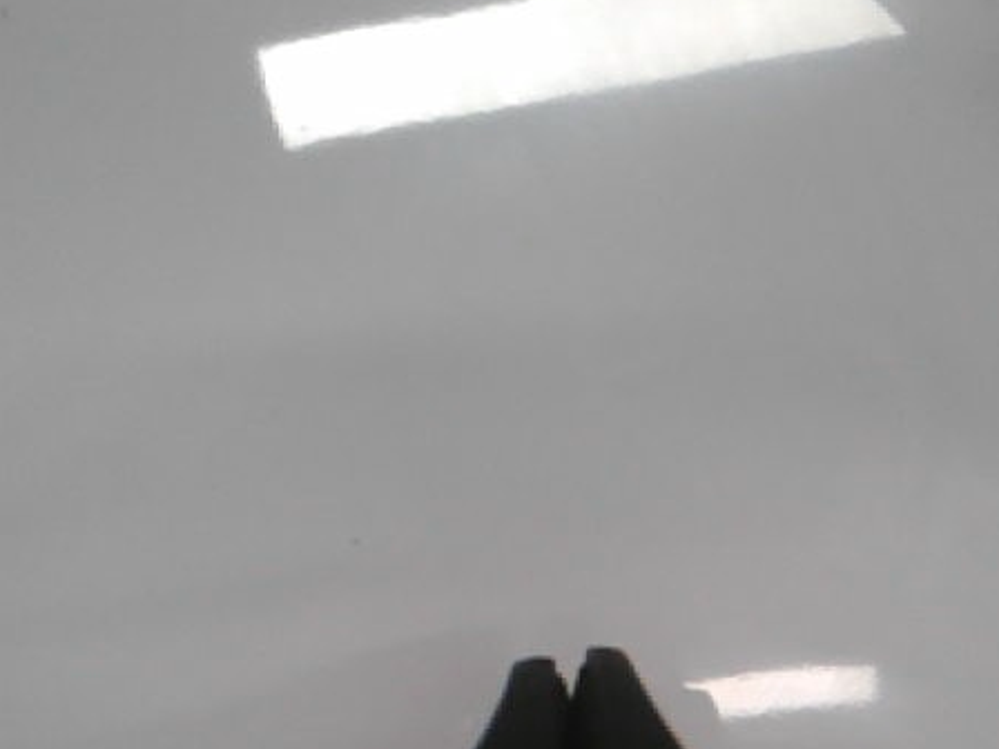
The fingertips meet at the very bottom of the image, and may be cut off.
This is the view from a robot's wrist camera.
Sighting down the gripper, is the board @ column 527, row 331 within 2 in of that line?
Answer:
yes
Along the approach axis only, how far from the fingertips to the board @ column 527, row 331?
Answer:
Something like 62 mm.
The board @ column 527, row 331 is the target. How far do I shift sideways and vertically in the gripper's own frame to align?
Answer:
It's 7 mm to the left and 29 mm up.
